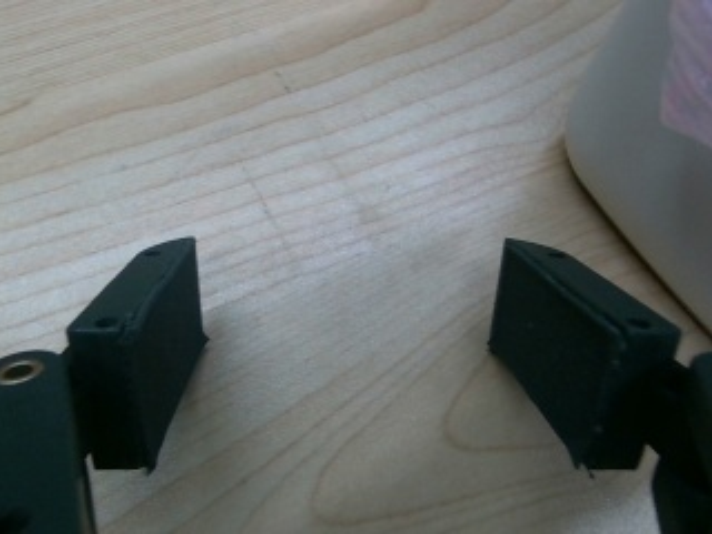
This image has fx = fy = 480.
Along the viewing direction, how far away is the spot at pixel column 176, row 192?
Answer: About 11.6cm.
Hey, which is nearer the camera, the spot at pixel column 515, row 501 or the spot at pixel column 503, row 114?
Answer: The spot at pixel column 515, row 501.
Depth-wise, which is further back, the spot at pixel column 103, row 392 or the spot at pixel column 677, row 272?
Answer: The spot at pixel column 677, row 272.
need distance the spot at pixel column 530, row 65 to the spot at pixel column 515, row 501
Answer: About 12.1cm.
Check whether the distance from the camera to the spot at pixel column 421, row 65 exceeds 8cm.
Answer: Yes.
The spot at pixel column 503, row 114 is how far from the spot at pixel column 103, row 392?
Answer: About 12.3cm.
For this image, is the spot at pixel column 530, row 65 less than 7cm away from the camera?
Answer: No.
